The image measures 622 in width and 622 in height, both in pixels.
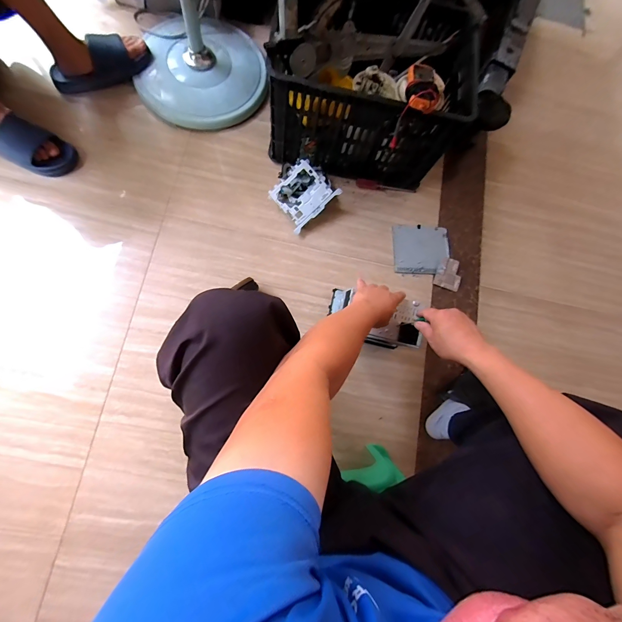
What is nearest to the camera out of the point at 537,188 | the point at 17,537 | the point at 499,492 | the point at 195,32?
the point at 499,492

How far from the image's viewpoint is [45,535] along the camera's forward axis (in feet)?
2.200

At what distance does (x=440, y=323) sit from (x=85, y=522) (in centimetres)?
87.5

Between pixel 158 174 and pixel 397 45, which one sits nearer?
pixel 397 45

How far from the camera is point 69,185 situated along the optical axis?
0.823 metres

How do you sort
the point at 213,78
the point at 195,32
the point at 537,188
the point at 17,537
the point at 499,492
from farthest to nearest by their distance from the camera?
the point at 537,188 > the point at 213,78 > the point at 195,32 > the point at 17,537 > the point at 499,492

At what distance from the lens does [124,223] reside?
0.827 m

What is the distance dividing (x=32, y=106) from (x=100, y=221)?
42.1 centimetres

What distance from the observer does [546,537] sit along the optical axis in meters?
0.372

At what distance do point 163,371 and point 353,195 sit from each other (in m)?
0.775

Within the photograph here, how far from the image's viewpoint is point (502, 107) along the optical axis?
2.824 ft

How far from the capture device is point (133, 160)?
869 mm

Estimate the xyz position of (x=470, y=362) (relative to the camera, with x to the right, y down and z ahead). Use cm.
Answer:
(24.0, 7.8, 45.1)

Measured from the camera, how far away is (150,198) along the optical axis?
85.1cm

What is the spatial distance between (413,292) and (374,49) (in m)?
0.627

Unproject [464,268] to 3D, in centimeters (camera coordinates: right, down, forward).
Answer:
(48.3, -13.3, 94.4)

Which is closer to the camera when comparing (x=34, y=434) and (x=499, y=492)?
(x=499, y=492)

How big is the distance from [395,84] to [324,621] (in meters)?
0.918

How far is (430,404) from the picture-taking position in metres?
0.855

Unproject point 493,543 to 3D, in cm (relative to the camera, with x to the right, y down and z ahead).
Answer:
(24.3, 31.1, 40.0)

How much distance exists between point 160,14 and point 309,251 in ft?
3.032

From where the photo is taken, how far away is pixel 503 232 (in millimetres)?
1017

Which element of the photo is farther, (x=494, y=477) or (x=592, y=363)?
(x=592, y=363)
